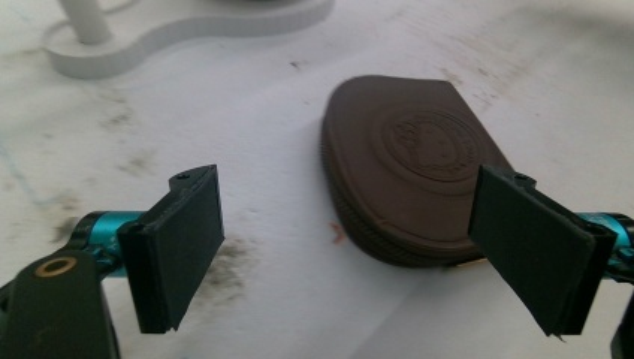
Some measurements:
(1) The spot at [423, 187] is how far from the pouch near [417, 157] in mm?
Solution: around 17 mm
(2) How far from the camera would you say the pouch near [417, 157] is in mm?
Solution: around 150 mm
(3) Depth of the spot at [151, 48] minus depth of the spot at [234, 249] in mm?
Solution: around 84 mm
